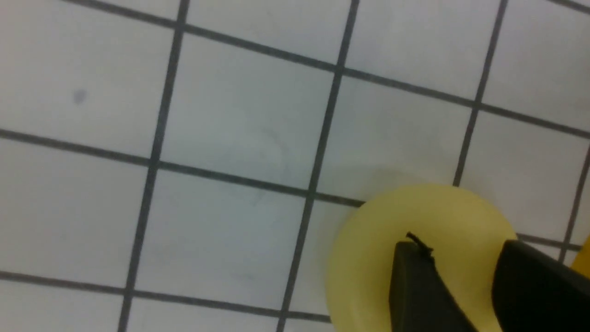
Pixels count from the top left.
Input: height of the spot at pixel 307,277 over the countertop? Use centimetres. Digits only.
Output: 0.0
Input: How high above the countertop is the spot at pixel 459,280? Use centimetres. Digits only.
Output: 3.1
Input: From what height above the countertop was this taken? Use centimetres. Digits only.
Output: 13.2
